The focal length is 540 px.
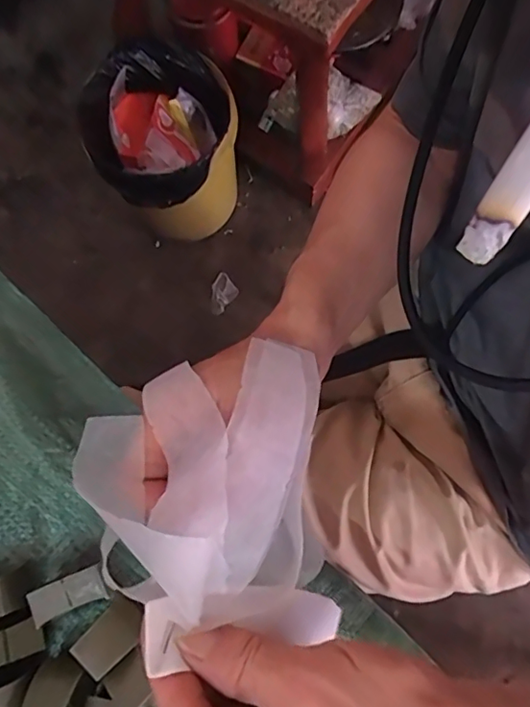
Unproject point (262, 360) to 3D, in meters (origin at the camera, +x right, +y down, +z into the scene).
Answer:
(-0.001, 0.004, 0.265)

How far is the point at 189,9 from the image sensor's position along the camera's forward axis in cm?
107.9

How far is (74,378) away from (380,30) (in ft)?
3.18

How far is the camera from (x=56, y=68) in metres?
1.29

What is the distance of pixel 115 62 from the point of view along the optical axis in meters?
0.95

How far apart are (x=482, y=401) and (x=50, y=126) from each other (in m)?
1.25

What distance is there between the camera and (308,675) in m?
0.19

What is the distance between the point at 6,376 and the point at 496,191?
0.37 metres

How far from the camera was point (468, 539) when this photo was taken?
0.43 m

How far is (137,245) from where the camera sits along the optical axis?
1.21 m

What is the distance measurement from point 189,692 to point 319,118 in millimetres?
923

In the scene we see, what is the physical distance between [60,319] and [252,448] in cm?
100.9

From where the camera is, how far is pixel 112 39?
1445mm

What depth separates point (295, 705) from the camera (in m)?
0.19

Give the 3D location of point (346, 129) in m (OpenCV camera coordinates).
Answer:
(0.165, -0.455, 1.091)

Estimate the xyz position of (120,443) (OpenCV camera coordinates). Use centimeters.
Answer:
(-6.9, 4.3, 25.8)

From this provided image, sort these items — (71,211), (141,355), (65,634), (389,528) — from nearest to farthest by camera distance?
(65,634)
(389,528)
(141,355)
(71,211)

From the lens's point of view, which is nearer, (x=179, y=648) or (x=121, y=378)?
(x=179, y=648)

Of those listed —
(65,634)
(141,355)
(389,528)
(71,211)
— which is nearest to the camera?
(65,634)

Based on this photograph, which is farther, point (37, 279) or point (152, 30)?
point (37, 279)

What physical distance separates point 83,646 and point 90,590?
0.03 metres

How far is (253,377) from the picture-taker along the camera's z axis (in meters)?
0.26

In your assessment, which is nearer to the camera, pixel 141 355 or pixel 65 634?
pixel 65 634
